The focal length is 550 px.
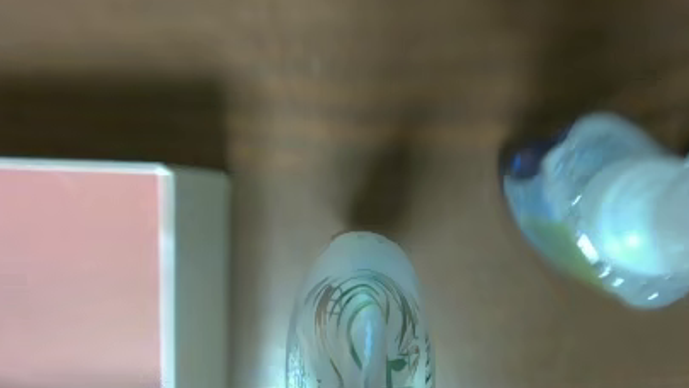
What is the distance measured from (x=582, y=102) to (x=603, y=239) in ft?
0.463

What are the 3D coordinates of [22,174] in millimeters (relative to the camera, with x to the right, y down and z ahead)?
(-189, -11, 327)

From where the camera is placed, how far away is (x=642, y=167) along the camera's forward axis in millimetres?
186

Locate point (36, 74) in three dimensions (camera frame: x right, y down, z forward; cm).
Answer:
(-17.9, -6.9, 32.7)

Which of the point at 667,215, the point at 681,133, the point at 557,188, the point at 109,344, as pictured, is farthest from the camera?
the point at 109,344

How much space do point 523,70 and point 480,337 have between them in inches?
6.00

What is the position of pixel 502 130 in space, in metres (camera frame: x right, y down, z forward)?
(0.089, -0.035, 0.311)

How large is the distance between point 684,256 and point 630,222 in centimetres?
2.8

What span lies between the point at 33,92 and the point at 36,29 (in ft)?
0.118

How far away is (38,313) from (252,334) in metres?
0.130

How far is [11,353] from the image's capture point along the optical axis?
1.078 ft

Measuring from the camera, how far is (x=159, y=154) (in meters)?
0.323

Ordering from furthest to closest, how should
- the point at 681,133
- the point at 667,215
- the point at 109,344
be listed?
1. the point at 109,344
2. the point at 681,133
3. the point at 667,215

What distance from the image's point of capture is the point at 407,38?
314 mm

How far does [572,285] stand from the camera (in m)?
0.308

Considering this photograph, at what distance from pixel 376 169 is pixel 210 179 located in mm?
92

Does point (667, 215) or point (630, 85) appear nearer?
point (667, 215)

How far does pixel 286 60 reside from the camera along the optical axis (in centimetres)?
31.8

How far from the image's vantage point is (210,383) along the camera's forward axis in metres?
0.291

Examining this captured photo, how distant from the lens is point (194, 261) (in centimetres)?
26.4

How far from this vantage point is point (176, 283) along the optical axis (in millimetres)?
237

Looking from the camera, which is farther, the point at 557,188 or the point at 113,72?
the point at 113,72
